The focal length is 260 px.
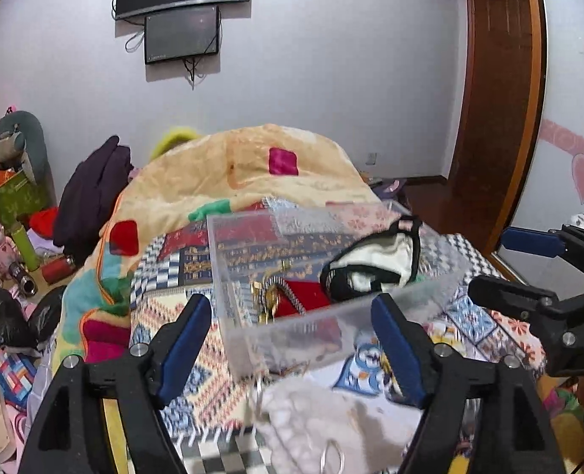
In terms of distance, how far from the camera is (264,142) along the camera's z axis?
2.320 ft

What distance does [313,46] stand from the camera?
1.226 metres

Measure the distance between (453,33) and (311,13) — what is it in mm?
1289

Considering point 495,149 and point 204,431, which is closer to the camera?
point 204,431

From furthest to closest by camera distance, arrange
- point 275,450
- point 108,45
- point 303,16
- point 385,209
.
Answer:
point 303,16 > point 108,45 > point 385,209 > point 275,450

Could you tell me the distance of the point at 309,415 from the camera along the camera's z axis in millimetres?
150

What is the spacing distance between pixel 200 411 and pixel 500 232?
4.801 ft

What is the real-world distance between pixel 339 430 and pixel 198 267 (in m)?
0.261

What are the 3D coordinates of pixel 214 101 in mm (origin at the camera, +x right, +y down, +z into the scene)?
(-432, -753, 1266)

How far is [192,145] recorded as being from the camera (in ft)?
2.276

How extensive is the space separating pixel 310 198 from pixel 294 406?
51.5cm

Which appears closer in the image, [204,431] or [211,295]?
[204,431]

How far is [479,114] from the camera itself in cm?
149.5

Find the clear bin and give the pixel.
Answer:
(223,269)

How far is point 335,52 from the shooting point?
4.198ft

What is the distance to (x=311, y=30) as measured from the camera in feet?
3.806

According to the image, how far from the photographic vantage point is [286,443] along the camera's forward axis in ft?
0.419

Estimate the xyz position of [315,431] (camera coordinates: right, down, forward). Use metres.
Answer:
(0.016, 0.131, 0.139)
